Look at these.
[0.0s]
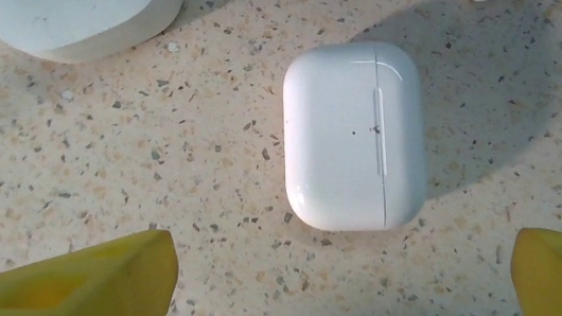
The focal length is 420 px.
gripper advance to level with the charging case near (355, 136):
4 cm
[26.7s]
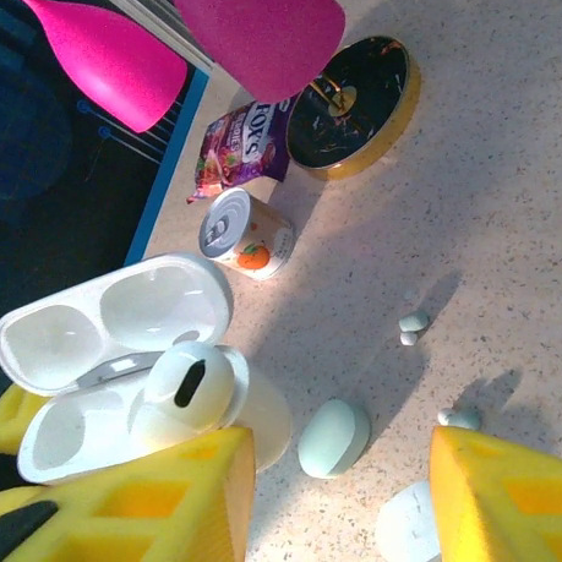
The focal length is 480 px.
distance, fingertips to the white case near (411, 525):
22 cm
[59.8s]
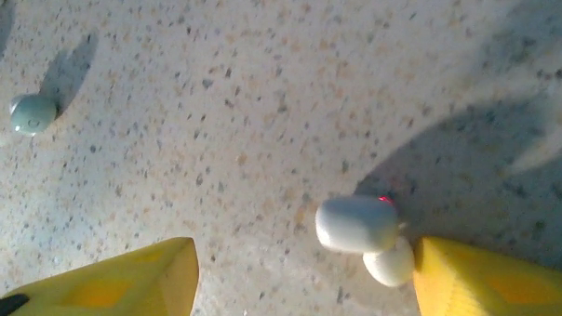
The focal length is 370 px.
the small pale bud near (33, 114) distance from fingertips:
14 cm
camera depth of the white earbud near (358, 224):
9 cm
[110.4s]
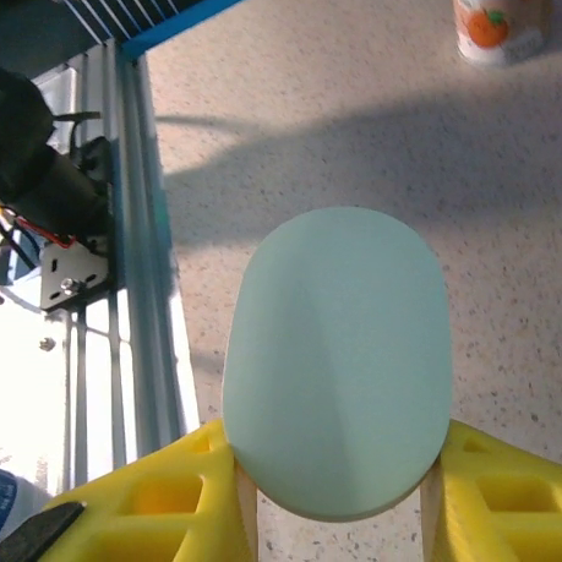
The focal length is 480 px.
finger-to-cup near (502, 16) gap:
36 cm
